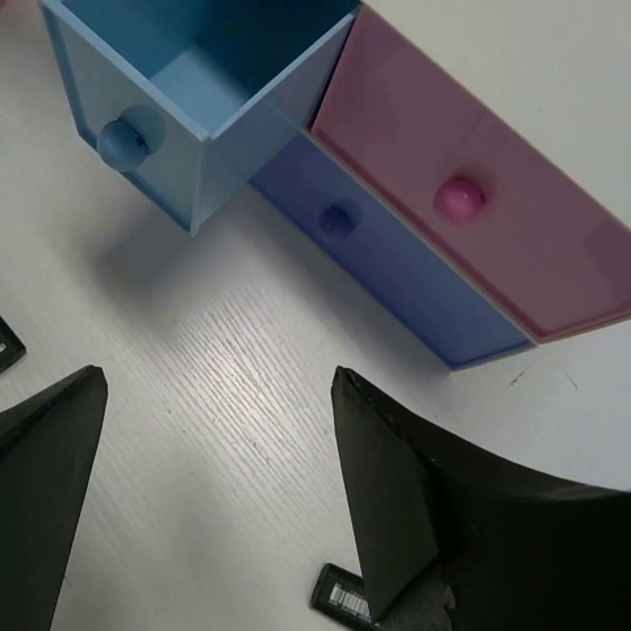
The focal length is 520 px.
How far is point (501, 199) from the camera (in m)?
0.197
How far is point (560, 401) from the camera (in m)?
0.322
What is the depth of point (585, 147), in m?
0.174
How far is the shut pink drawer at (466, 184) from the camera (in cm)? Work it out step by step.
True size ≈ 14.8 cm
Edge pixels: (336, 71), (623, 319)
Size in the image = √((623 - 336)² + (319 - 71)²) = 379 px
Distance from the camera = focal length × true size / size in the image = 520 × 14.8 / 379 = 20.3 cm
